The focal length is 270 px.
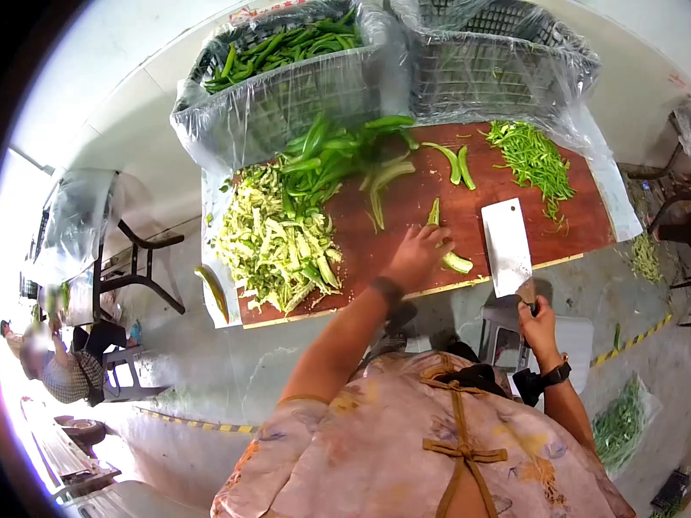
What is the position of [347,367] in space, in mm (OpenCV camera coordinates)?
(-1, 147, 342)

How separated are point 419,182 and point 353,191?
14.7 centimetres

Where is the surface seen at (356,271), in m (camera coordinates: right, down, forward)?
(0.022, 0.025, 0.540)

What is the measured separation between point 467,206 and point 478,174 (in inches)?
3.35

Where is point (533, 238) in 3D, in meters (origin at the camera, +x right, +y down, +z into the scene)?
(0.416, -0.054, 0.487)

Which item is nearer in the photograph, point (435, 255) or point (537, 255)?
point (435, 255)

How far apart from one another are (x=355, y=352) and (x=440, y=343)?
900 mm

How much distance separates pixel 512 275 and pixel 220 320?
2.139 ft

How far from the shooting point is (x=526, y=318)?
37.3 cm

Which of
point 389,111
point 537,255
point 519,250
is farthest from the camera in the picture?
point 389,111

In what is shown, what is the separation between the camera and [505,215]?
43.4 centimetres

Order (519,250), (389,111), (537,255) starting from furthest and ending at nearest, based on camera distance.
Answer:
(389,111), (537,255), (519,250)

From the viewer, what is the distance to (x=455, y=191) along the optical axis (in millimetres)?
541

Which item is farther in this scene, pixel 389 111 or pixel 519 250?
pixel 389 111

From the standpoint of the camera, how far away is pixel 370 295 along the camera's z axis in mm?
398

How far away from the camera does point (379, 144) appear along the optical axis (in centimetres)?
57.2

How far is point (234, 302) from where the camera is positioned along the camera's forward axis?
0.58 m

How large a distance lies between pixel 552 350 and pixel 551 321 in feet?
0.18

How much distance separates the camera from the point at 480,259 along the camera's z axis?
0.52 m

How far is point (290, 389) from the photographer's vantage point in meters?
0.29

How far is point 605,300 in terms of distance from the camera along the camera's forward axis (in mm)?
948

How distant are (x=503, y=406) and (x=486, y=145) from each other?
0.57 m

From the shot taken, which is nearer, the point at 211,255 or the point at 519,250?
the point at 519,250
